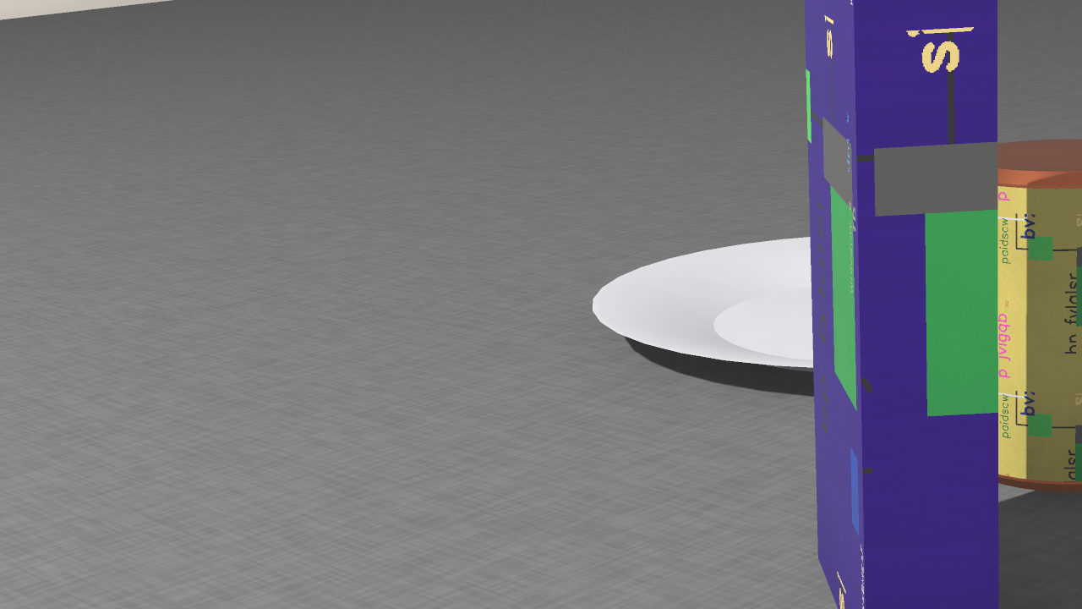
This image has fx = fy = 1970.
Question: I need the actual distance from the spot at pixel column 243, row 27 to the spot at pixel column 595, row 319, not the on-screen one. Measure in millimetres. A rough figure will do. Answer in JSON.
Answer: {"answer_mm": 1756}

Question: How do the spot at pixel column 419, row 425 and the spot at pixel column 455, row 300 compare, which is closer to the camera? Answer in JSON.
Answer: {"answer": "spot at pixel column 419, row 425"}

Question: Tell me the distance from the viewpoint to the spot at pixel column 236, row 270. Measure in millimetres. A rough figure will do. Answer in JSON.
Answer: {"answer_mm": 1098}

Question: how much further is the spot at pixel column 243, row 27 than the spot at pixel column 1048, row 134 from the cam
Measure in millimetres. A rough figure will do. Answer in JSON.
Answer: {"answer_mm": 1213}

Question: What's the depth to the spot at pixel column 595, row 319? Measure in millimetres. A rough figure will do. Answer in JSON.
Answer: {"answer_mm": 941}

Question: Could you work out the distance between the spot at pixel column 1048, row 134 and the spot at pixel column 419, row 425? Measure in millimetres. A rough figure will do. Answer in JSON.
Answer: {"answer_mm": 748}

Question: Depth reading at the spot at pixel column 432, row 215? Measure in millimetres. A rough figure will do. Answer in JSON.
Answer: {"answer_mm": 1226}

